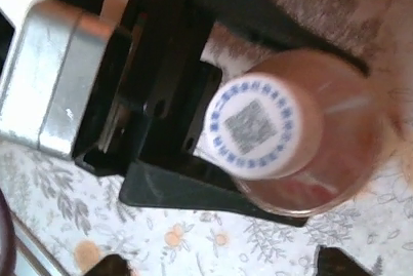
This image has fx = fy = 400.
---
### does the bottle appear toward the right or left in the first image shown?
Right

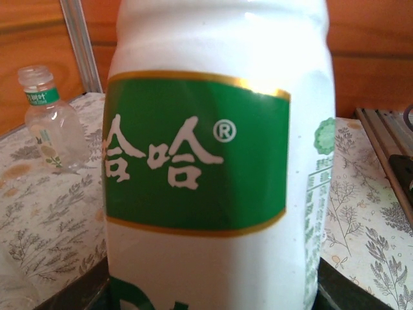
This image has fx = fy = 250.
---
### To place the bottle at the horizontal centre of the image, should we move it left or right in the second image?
Right

